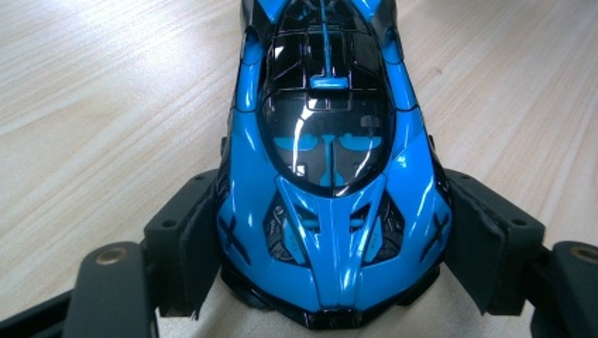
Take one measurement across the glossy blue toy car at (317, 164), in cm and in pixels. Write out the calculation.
Actual size ≈ 5.8 cm
Opposite edges: (222, 164), (439, 164)
Apparent size = 439 - 222 = 217 px
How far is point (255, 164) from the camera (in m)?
0.081
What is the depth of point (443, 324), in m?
0.091
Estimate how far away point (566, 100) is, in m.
0.138
